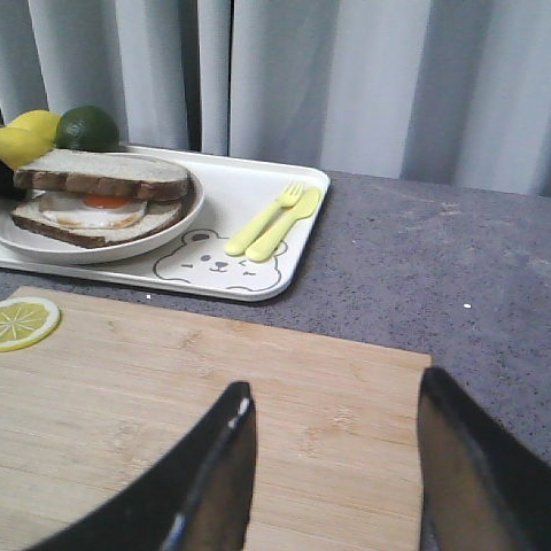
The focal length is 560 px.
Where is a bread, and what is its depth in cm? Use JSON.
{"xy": [144, 178], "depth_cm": 52.9}
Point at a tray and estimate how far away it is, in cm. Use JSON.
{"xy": [192, 264], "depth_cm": 51.1}
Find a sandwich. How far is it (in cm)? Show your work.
Pixel: (98, 200)
Edge pixels: (29, 194), (184, 208)
Span in the image = √((184 − 29)² + (208 − 194)²) = 156 px
Physical span ≈ 15.4 cm
Depth = focal length × physical span / span in the image = 560 × 15.4 / 156 = 55.3 cm
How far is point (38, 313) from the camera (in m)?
0.414
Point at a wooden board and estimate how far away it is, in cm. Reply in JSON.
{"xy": [75, 412], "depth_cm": 34.7}
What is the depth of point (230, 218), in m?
0.587
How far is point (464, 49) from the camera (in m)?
0.656
